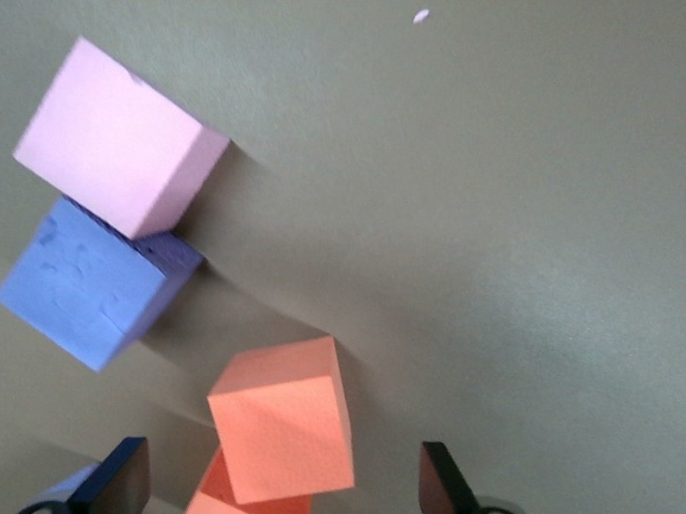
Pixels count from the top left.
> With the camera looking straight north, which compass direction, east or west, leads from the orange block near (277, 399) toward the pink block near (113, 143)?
west
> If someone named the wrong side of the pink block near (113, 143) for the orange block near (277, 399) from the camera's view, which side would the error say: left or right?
left
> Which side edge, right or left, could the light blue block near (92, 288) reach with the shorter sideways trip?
left
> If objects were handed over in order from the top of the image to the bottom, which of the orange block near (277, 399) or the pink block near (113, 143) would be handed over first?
the pink block
